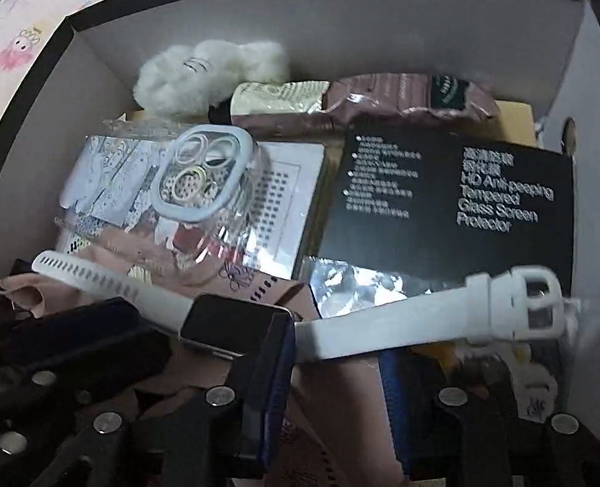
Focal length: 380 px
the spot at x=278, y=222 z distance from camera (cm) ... 16.1
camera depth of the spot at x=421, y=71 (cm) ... 16.9
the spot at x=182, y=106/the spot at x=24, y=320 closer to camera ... spot at x=24, y=320
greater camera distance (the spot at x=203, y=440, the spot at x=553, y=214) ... spot at x=553, y=214
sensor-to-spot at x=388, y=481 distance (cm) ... 10.2
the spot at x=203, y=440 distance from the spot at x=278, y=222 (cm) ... 10.7
